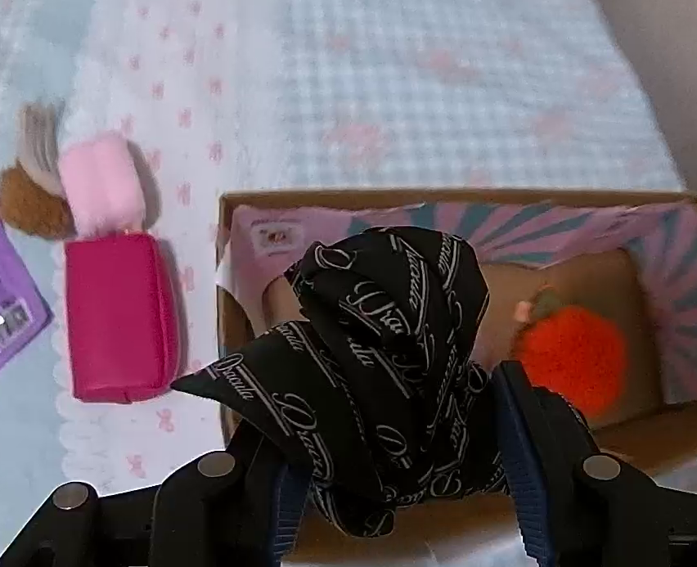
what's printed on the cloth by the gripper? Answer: It has the word "Dracula" repeated in pale script lettering.
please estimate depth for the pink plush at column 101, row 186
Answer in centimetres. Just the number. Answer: 30.7
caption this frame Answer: A gripper holds a bunched-up piece of fabric over an open box on a bed-like surface, with a few small soft items off to the left.
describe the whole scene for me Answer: Two gripper fingers hold a crumpled black cloth above an open cardboard box that has a fuzzy orange-red ball inside. To the left are a magenta pouch, a light pink soft item, a brown fuzzy item and part of something purple. Everything rests on pastel fabric with checks and small pink motifs.
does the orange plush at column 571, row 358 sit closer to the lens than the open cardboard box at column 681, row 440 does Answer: nope
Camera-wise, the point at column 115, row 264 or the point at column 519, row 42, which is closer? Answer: point at column 115, row 264
